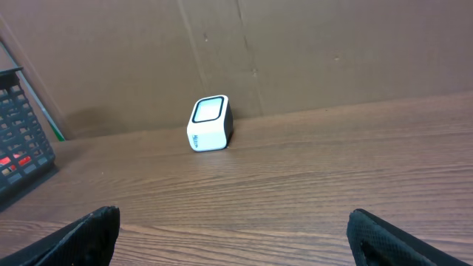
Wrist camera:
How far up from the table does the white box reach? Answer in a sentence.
It stands 8.8 centimeters high.

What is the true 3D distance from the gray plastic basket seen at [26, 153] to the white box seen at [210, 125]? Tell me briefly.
Roughly 46.4 centimeters.

